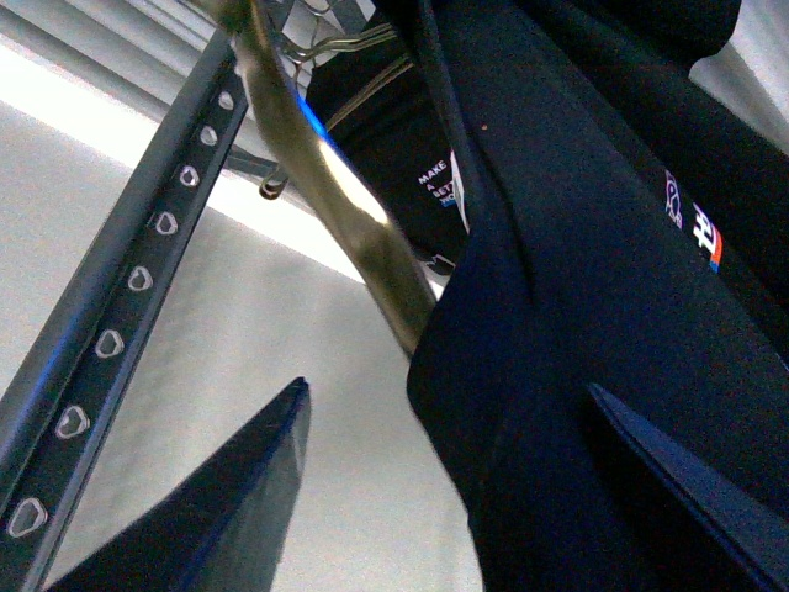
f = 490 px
> The rail at pixel (112, 334) — depth?
A: 36.1 centimetres
B: 74.6 centimetres
C: 154.2 centimetres
D: 17.4 centimetres
A
> Could you work out how far sideways the hand must move to line up with the rail at pixel (112, 334)?
A: left by 21.8 centimetres
B: right by 21.8 centimetres
A
